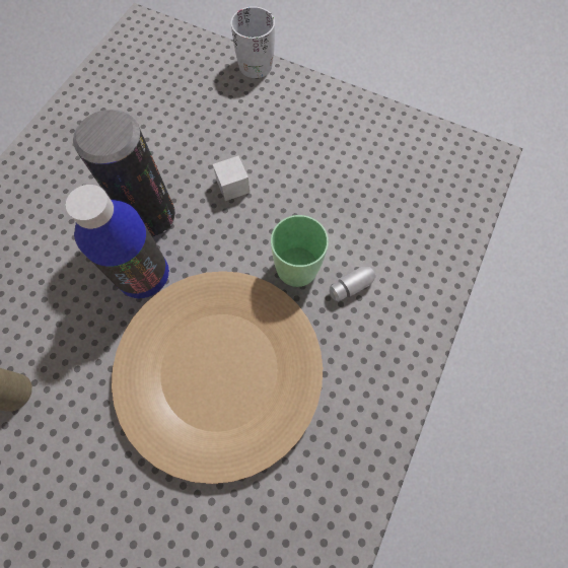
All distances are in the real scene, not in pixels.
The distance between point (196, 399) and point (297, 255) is 0.17 m.
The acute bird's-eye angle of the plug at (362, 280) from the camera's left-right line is 31 deg.
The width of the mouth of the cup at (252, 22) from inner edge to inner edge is 0.05 m.
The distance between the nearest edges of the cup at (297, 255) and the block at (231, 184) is 0.08 m.
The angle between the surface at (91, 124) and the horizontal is 0 deg.
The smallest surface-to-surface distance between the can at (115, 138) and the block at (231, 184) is 0.05 m.
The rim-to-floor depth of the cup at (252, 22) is 0.05 m.
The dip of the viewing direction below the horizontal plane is 69 deg.
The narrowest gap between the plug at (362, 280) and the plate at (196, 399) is 0.03 m.
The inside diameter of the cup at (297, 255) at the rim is 0.05 m.
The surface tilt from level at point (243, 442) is 17 deg.
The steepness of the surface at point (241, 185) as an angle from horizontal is 89 deg.
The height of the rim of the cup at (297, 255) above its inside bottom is 0.06 m.
